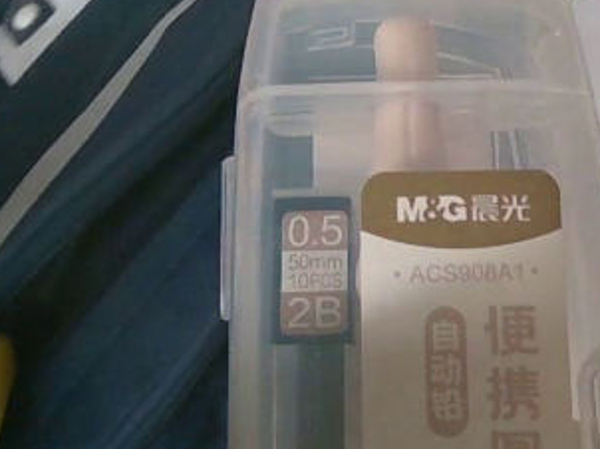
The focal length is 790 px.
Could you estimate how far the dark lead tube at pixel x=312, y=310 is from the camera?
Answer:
8 cm
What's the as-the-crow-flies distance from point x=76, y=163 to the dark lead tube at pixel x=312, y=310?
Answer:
22 cm
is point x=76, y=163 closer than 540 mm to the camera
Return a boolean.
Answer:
true
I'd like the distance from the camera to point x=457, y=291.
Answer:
8 cm
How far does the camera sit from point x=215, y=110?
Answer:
27 cm
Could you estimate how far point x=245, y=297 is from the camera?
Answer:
8 cm
